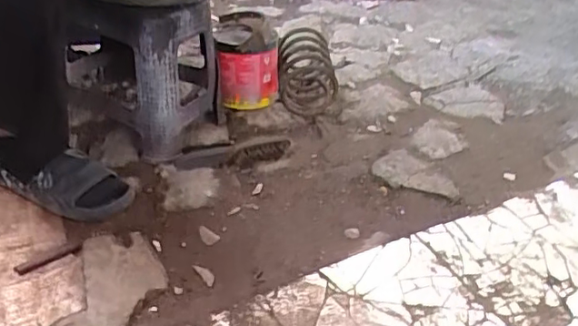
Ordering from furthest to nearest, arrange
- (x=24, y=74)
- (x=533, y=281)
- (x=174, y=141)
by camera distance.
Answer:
1. (x=174, y=141)
2. (x=533, y=281)
3. (x=24, y=74)

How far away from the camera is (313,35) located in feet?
4.244

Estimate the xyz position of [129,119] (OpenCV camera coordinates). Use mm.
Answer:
(-312, -84, 1130)

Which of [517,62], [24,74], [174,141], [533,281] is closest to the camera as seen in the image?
[24,74]

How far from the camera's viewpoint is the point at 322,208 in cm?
107.2

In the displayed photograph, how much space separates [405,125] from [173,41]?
21.78 inches

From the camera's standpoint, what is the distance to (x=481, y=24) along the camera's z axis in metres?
1.701

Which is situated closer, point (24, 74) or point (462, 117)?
point (24, 74)

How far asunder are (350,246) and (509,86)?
715mm

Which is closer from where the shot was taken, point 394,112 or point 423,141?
point 423,141

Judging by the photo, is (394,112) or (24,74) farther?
(394,112)

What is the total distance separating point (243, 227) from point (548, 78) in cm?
88.4

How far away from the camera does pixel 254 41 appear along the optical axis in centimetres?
119.7

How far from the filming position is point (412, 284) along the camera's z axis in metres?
0.923

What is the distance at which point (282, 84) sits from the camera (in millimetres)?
1314

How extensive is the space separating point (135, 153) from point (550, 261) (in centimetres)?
80.3

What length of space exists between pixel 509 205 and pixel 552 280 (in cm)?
17.9

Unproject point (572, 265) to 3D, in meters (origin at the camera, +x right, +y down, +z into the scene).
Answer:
(0.469, 0.169, 0.956)

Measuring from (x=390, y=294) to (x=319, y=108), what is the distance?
1.669ft

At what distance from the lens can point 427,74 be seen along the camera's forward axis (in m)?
1.452

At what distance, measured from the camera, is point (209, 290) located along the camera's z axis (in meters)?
0.915

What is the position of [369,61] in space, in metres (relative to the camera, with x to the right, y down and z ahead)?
(0.211, -0.266, 1.518)

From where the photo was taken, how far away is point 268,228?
1.022 metres
